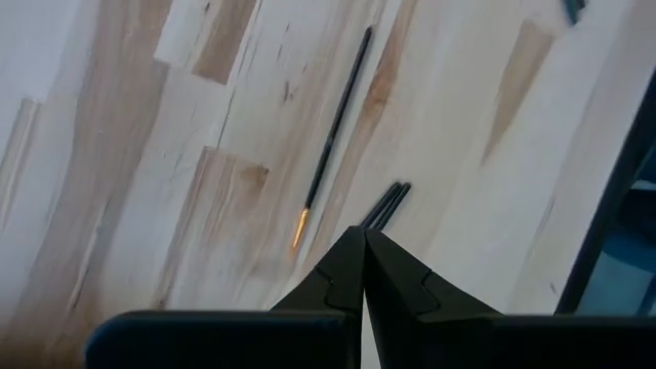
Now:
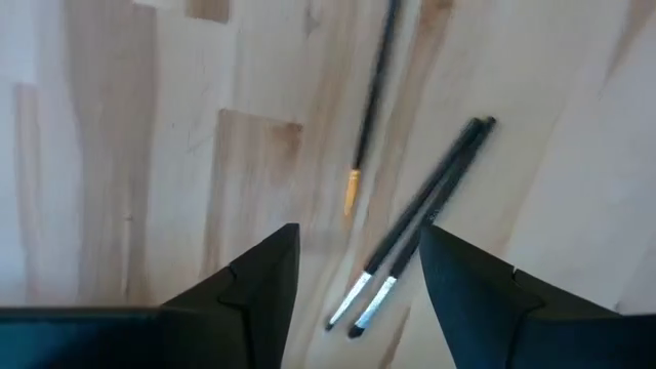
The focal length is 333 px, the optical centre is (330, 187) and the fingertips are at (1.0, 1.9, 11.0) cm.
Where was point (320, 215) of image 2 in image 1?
[272, 245]
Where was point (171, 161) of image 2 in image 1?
[152, 183]
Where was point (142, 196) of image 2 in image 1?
[117, 210]
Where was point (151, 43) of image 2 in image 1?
[159, 89]
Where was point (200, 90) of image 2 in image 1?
[192, 130]
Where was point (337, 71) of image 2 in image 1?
[302, 133]
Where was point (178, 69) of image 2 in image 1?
[178, 111]
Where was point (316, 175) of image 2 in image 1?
[273, 211]
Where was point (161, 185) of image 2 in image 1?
[137, 203]
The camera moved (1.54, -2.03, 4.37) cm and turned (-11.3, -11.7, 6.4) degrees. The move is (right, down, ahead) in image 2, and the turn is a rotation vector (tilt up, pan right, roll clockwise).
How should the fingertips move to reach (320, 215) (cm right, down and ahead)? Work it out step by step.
In image 1: (272, 245)
Lens distortion: small
Without the rotation = (272, 245) rotated by (11.3, 11.7, -6.4) degrees = (344, 180)
Shift in y = 180 − 215 = -35 px
Pixels from centre = 180 − 187 = -7 px
Depth = (focal length × move down − pixels from centre × move ahead) / shift = (333 × (-2.03) − (-7) × 4.37) / (-35) = (-675.99 − (-30.59)) / (-35) = -645.4 / (-35) = 18.4 cm
Right of the camera = (x − centre x) × depth / focal length = (320 − 330) × 18.4 / 333 = -0.6 cm
Down from the camera = (y − centre y) × depth / focal length = (215 − 187) × 18.4 / 333 = 1.5 cm
Offset = (right, down, depth) − fingertips = (-0.6, 1.5, 18.4) − (1.0, 1.9, 11.0) = (-1.6, -0.4, 7.4) cm
Between the fingers? no
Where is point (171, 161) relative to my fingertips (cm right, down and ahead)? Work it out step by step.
In image 1: (152, 183)
Lens distortion: small
Without the rotation = (152, 183) rotated by (11.3, 11.7, -6.4) degrees = (227, 134)
Shift in x = 227 − 171 = 56 px
Pixels from centre = 227 − 330 = -103 px
Depth = (focal length × move right − pixels from centre × move ahead) / shift = (333 × 1.54 − (-103) × 4.37) / 56 = (512.82 − (-450.11)) / 56 = 962.93 / 56 = 17.2 cm
Right of the camera = (x − centre x) × depth / focal length = (171 − 330) × 17.2 / 333 = -8.2 cm
Down from the camera = (y − centre y) × depth / focal length = (161 − 187) × 17.2 / 333 = -1.3 cm
Offset = (right, down, depth) − fingertips = (-8.2, -1.3, 17.2) − (1.0, 1.9, 11.0) = (-9.2, -3.2, 6.2) cm
Between the fingers? no
